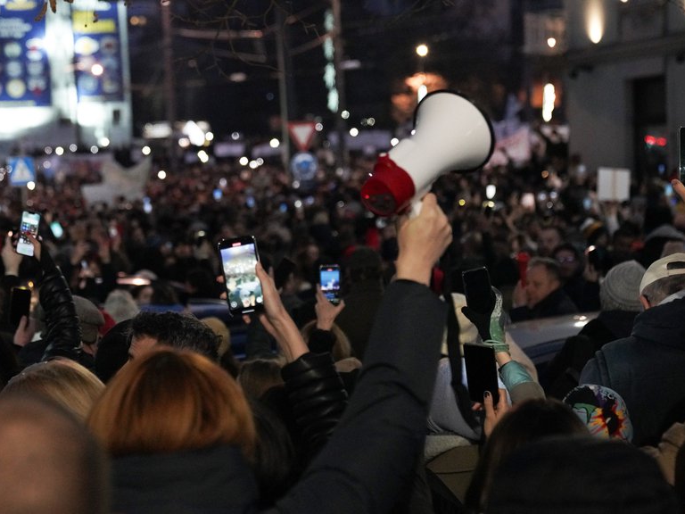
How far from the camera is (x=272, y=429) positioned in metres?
3.00

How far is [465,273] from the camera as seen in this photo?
3.69 m

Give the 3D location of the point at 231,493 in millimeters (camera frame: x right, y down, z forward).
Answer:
(-232, 495, 2491)

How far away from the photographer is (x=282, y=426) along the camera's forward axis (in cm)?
307

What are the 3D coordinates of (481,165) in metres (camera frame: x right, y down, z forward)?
(0.32, -0.21, 2.79)

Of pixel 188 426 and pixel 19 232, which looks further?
pixel 19 232

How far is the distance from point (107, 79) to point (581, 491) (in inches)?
2209

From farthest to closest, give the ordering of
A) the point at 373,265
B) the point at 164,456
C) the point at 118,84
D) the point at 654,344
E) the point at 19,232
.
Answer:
1. the point at 118,84
2. the point at 373,265
3. the point at 19,232
4. the point at 654,344
5. the point at 164,456

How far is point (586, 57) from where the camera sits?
27.8 meters

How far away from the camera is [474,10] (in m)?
47.4

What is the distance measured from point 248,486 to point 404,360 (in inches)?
16.9

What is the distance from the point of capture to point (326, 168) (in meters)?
44.9

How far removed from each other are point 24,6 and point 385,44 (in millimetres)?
17061

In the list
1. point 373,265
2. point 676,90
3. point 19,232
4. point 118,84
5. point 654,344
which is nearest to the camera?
point 654,344

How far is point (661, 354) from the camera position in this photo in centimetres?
454

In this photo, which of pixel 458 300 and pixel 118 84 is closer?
pixel 458 300

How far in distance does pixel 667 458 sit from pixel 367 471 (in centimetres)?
134

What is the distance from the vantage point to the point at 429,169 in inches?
103

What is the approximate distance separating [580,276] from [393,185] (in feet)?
27.5

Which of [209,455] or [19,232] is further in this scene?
[19,232]

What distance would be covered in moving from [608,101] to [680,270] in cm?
2359

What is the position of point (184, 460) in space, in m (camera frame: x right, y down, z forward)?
(-0.33, 0.42, 2.45)

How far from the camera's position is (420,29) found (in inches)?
2041
